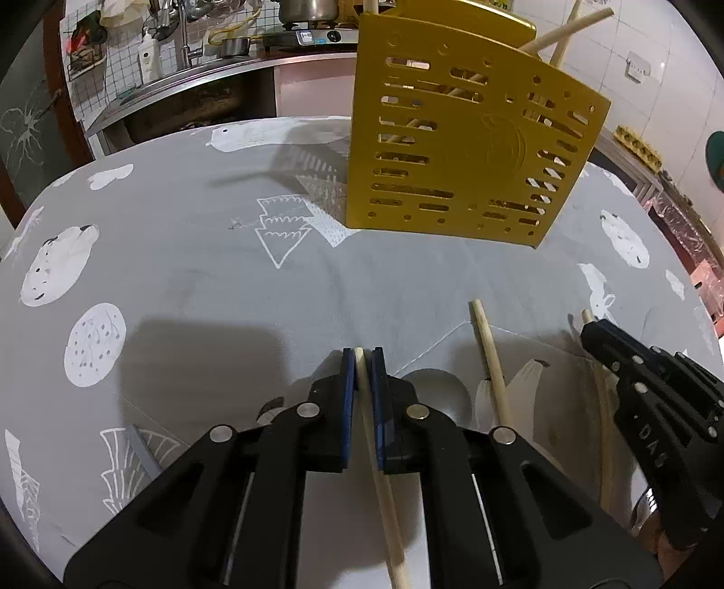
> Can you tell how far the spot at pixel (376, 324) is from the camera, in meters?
Maybe 0.138 meters.
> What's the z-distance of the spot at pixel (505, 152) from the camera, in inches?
The depth is 5.1 inches.
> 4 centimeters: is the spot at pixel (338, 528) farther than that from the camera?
Yes.
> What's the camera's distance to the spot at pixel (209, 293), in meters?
I'd say 0.138 meters.
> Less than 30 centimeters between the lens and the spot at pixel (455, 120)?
Yes.
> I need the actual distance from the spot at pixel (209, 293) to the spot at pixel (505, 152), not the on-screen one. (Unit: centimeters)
Looks like 18.3 centimeters.
